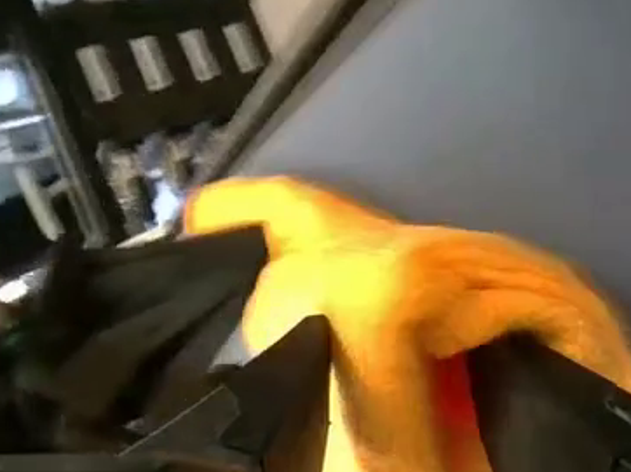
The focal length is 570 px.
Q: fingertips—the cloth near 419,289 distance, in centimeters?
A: 2.1
